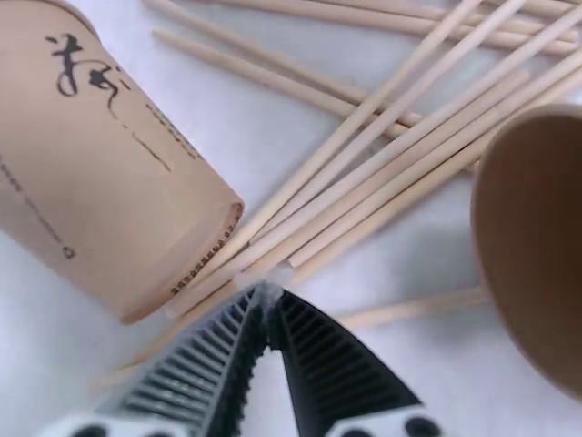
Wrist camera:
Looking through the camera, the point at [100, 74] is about 11.6 cm away.
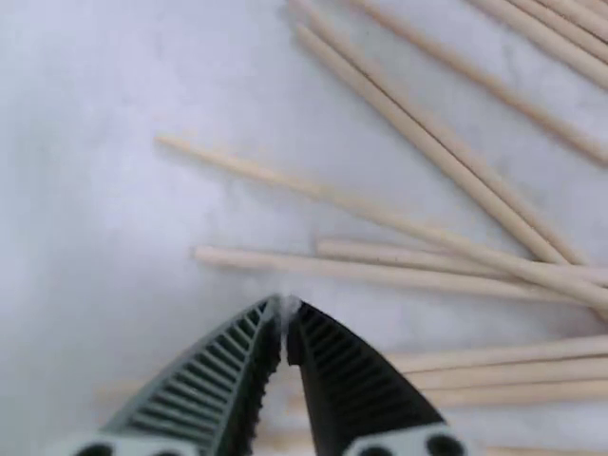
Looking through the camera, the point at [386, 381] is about 9.1 cm away.
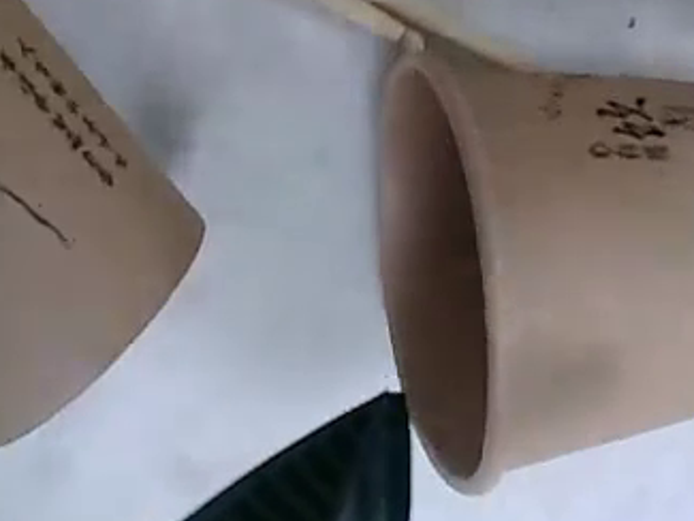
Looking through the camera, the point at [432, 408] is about 18.1 cm away.
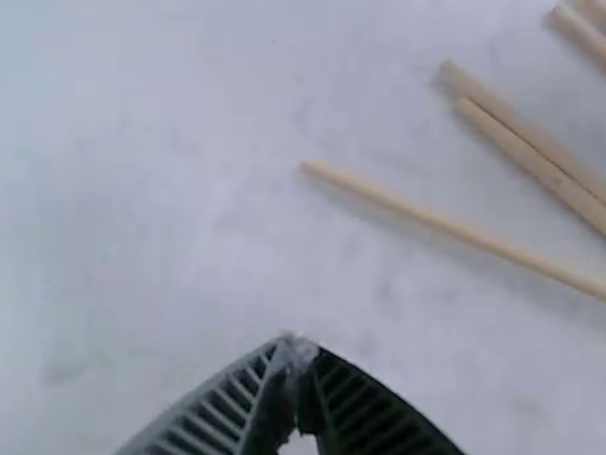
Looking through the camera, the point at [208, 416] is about 10.1 cm away.
